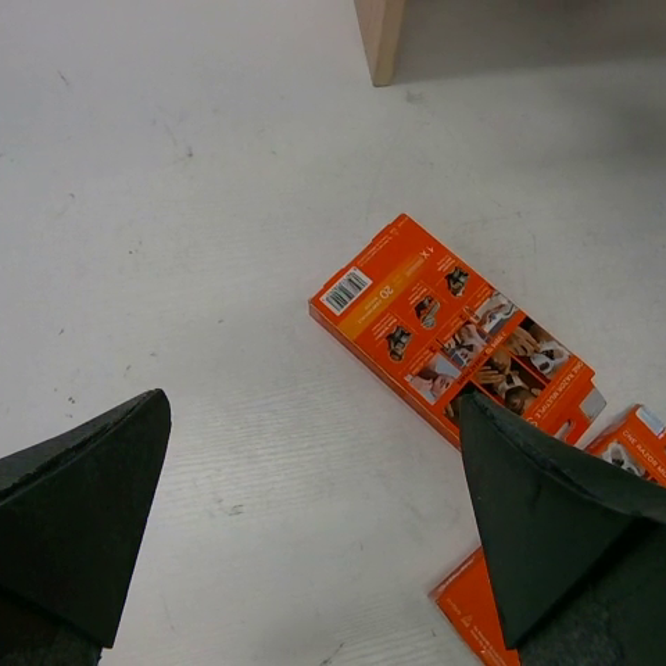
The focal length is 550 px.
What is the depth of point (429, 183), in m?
0.432
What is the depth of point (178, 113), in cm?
44.4
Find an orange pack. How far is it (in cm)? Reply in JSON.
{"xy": [410, 308], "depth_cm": 37.1}
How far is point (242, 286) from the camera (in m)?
0.398
